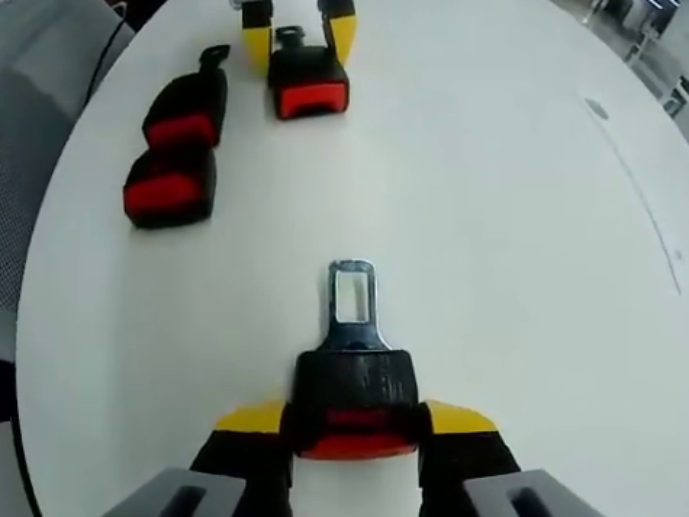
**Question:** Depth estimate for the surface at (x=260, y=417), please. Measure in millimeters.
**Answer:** 87 millimeters, roughly.

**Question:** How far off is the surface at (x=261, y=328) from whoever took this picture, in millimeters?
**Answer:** Maybe 143 millimeters.

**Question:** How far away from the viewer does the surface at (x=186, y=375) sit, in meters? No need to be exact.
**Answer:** Estimated at 0.13 meters.

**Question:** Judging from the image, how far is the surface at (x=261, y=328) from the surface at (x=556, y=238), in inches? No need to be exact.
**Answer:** Approximately 8 inches.

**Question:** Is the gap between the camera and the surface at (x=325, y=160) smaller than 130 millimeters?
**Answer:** no

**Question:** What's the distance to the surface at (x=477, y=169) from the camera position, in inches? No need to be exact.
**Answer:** 8 inches from the camera.

